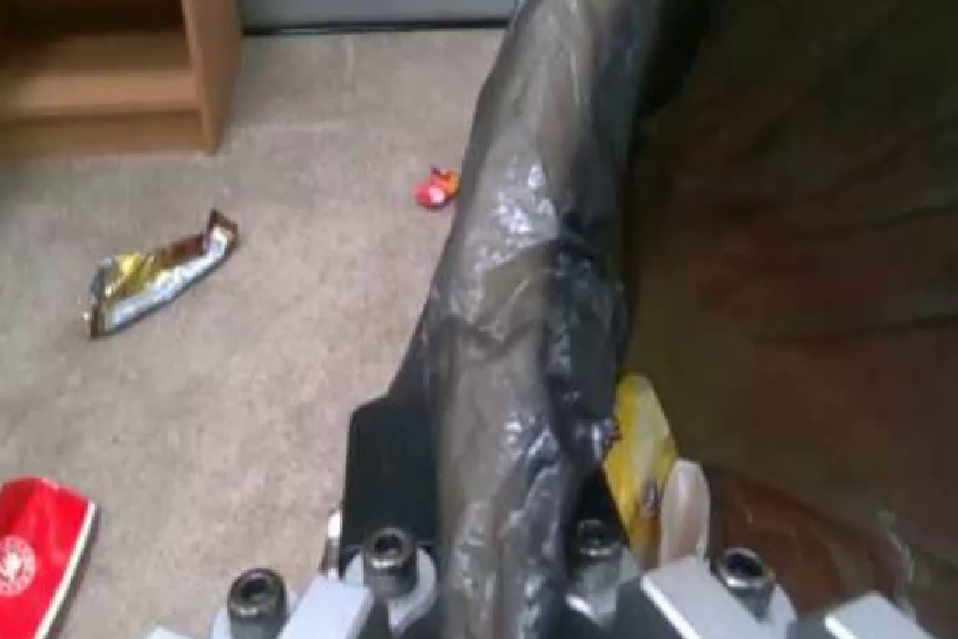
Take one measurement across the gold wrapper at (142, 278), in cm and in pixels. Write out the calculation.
Actual span ≈ 18.8 cm
Edges: (89, 306), (238, 231)
Apparent span = √((238 − 89)² + (306 − 231)²) = 167 px
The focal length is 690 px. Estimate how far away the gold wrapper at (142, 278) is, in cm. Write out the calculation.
Distance = focal length × actual span / apparent span = 690 × 18.8 / 167 = 77.7 cm
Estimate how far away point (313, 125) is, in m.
1.035
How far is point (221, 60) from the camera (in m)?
1.041
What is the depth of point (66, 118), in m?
0.971
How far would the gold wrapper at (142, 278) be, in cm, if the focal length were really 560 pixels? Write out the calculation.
Distance = focal length × actual span / apparent span = 560 × 18.8 / 167 = 63.0 cm
